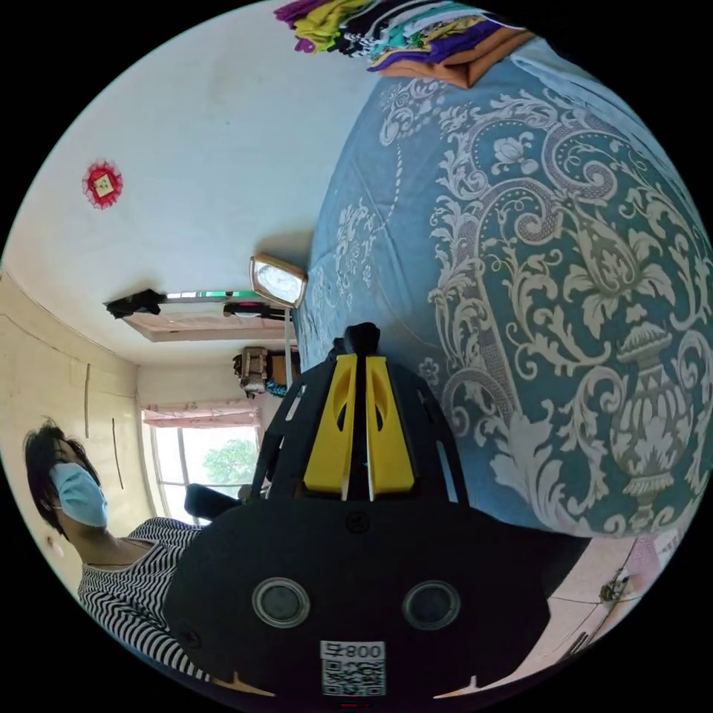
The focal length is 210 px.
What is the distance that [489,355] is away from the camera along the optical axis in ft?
0.69

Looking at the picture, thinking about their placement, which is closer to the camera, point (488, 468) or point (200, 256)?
point (488, 468)

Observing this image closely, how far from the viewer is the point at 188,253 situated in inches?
41.22

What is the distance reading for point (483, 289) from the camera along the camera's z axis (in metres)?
0.21

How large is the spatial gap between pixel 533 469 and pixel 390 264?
1.394 feet

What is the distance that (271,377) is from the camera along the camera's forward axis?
3.22 metres

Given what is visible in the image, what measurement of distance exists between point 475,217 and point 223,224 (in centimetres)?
136.3

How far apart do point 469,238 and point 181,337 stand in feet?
11.55

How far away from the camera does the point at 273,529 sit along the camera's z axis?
0.135 ft

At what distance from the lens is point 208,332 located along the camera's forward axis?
8.320ft

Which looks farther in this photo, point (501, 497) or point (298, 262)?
point (298, 262)

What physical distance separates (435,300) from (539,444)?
9.21 inches

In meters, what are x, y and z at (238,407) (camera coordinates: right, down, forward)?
(-2.346, 0.852, 3.600)

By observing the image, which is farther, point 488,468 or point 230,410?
point 230,410

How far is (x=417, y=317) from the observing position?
33.9 centimetres

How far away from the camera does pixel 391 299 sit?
41.7 centimetres

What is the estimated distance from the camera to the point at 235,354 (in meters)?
3.31

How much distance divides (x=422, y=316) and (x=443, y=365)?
8.9 cm

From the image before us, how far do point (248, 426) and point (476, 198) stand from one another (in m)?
4.39

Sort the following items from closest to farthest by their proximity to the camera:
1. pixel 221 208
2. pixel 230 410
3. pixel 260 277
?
pixel 221 208, pixel 260 277, pixel 230 410

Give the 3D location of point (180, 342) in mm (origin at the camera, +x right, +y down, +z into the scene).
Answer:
(-2690, -315, 2432)

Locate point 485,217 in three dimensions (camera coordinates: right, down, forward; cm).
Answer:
(15.4, -17.9, 19.2)

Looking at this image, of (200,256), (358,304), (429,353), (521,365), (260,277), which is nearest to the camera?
(521,365)
